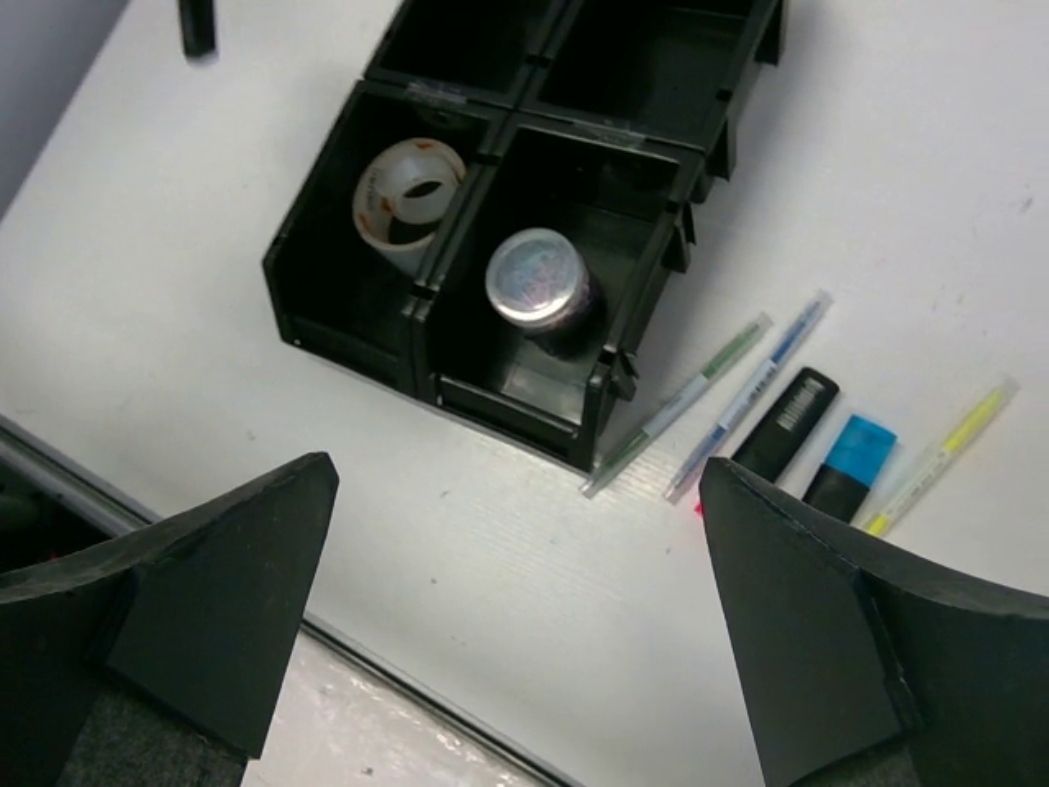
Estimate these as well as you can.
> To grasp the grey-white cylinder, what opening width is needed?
approximately 2.6 inches
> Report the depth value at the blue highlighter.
approximately 13.4 inches
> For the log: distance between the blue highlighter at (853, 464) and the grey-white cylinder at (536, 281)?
approximately 7.9 inches
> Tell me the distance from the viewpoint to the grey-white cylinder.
approximately 14.8 inches
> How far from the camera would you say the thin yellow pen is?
approximately 13.3 inches
